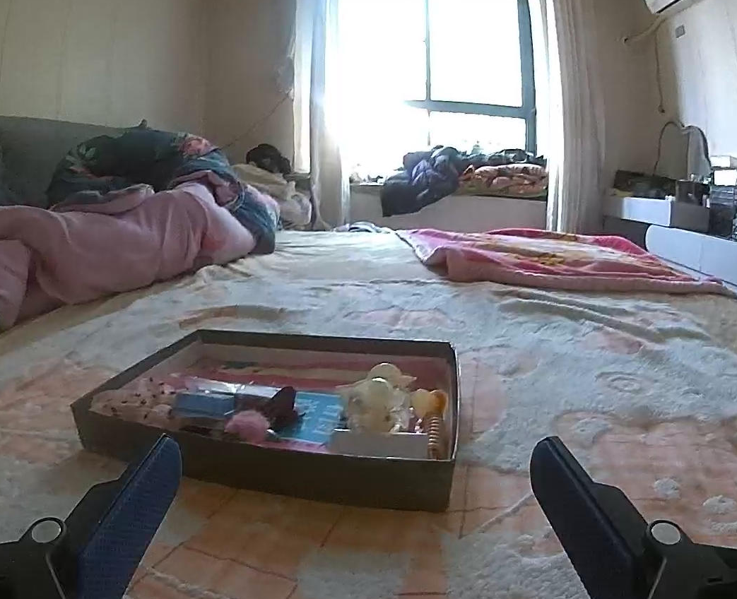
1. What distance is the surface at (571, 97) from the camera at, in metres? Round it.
Somewhere near 2.51 metres.
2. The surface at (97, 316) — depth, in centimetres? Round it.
The depth is 67 centimetres.
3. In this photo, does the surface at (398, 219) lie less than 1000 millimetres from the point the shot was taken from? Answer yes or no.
No.
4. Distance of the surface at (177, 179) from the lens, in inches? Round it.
Maybe 48 inches.
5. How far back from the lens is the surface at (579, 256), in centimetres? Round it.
It's 115 centimetres away.
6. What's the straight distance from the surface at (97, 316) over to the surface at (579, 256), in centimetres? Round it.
The distance is about 121 centimetres.
